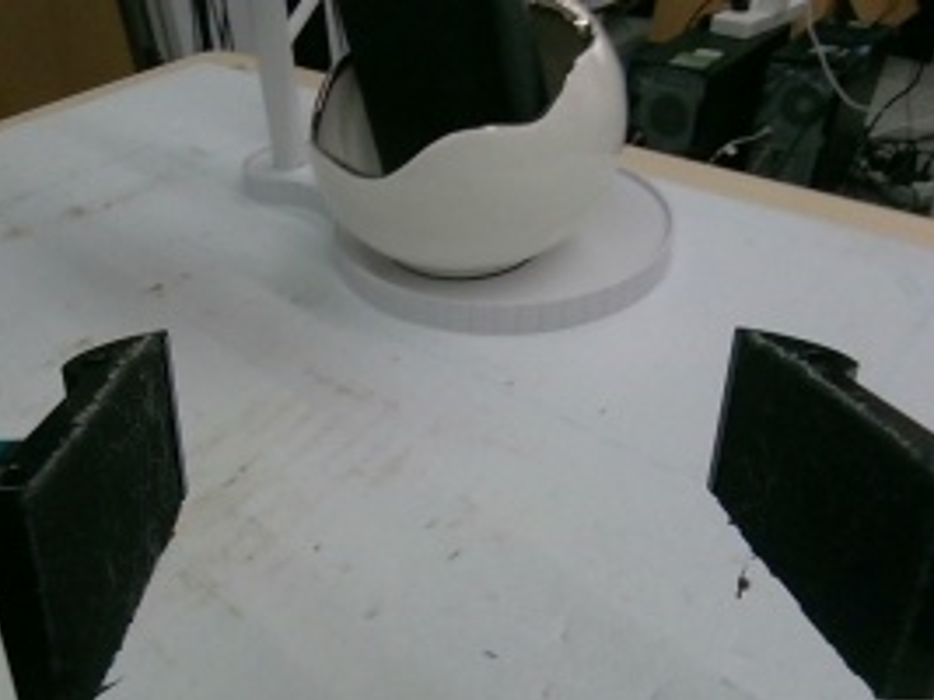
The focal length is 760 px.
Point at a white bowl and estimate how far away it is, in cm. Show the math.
Location: (494, 194)
Endpoints: (324, 194), (625, 104)
Apparent size = sqrt((625 - 324)^2 + (194 - 104)^2) = 314 px
Actual size: about 12.5 cm
Depth = focal length * actual size / apparent size = 760 * 12.5 / 314 = 30.3 cm
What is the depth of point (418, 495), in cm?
26.1
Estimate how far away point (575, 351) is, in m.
0.314
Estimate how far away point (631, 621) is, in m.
0.217
